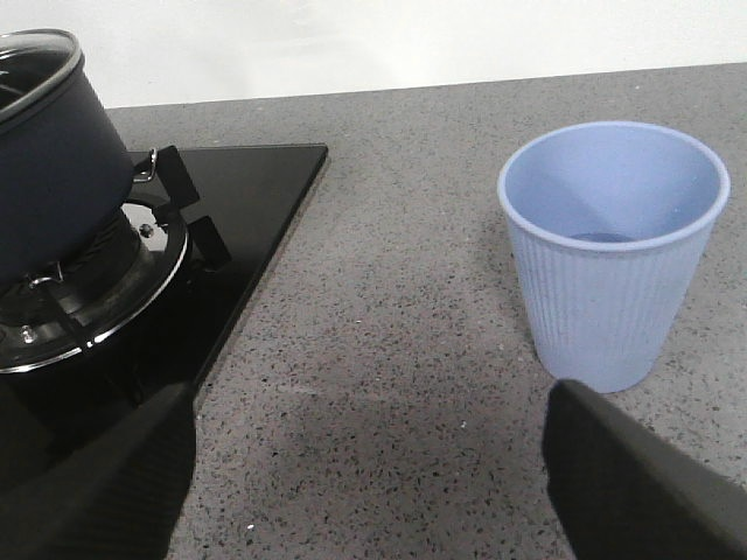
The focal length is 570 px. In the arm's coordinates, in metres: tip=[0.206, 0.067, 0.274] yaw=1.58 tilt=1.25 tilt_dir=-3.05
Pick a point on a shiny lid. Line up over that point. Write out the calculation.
Shiny lid: at (37, 57)
Going straight down, the gripper lands: below the picture
Offset right in the picture ≈ -0.193 m
Offset up in the picture ≈ 0.276 m
Picture right, in the arm's axes = (cos(yaw), sin(yaw)) = (cos(1.58), sin(1.58)) = (-0.009, 1.000)
Picture up, in the arm's axes = (-sin(yaw), cos(yaw)) = (-1.000, -0.009)
Move = offset right * picture right + offset up * picture up = -0.193 * (-0.009, 1.000) + 0.276 * (-1.000, -0.009) = (-0.274, -0.195) m
Target = tip + move = (0.206, 0.067) + (-0.274, -0.195) = (-0.068, -0.128) m
Length of the move = sqrt((-0.274)^2 + (-0.195)^2) = 0.336 m
Already lined up (within 0.02 m)? 0.336 >= 0.02, so no
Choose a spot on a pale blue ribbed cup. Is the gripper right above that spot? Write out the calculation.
Pale blue ribbed cup: at (613, 204)
Going straight down, the gripper lands: below the picture
Offset right in the picture ≈ 0.096 m
Offset up in the picture ≈ 0.153 m
Picture right, in the arm's axes = (cos(yaw), sin(yaw)) = (cos(1.58), sin(1.58)) = (-0.009, 1.000)
Picture up, in the arm's axes = (-sin(yaw), cos(yaw)) = (-1.000, -0.009)
Move = offset right * picture right + offset up * picture up = 0.096 * (-0.009, 1.000) + 0.153 * (-1.000, -0.009) = (-0.154, 0.095) m
Target = tip + move = (0.206, 0.067) + (-0.154, 0.095) = (0.052, 0.162) m
Length of the move = sqrt((-0.154)^2 + 0.095^2) = 0.181 m
Lined up (within 0.02 m)? 0.181 >= 0.02, so no
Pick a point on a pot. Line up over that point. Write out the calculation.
Pot: at (65, 163)
Going straight down, the gripper lands: below the picture
Offset right in the picture ≈ -0.176 m
Offset up in the picture ≈ 0.215 m
Picture right, in the arm's axes = (cos(yaw), sin(yaw)) = (cos(1.58), sin(1.58)) = (-0.009, 1.000)
Picture up, in the arm's axes = (-sin(yaw), cos(yaw)) = (-1.000, -0.009)
Move = offset right * picture right + offset up * picture up = -0.176 * (-0.009, 1.000) + 0.215 * (-1.000, -0.009) = (-0.213, -0.178) m
Target = tip + move = (0.206, 0.067) + (-0.213, -0.178) = (-0.007, -0.111) m
Length of the move = sqrt((-0.213)^2 + (-0.178)^2) = 0.278 m
Already lined up (within 0.02 m)? 0.278 >= 0.02, so no
